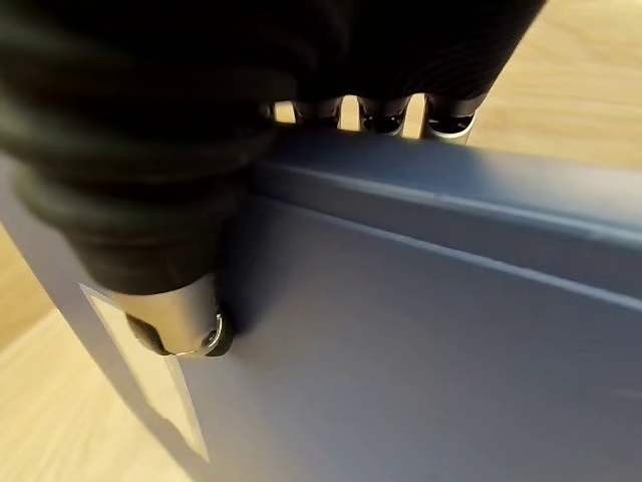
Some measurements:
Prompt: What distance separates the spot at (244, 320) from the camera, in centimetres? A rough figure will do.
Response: 9 cm.

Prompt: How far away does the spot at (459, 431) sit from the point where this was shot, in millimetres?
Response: 75 mm.

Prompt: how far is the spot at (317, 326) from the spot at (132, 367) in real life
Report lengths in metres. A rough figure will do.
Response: 0.13 m.

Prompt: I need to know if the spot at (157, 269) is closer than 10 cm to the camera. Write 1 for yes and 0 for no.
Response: 1

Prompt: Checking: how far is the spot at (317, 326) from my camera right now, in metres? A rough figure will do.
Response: 0.08 m.

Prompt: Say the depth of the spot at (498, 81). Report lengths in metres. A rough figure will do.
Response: 0.23 m.

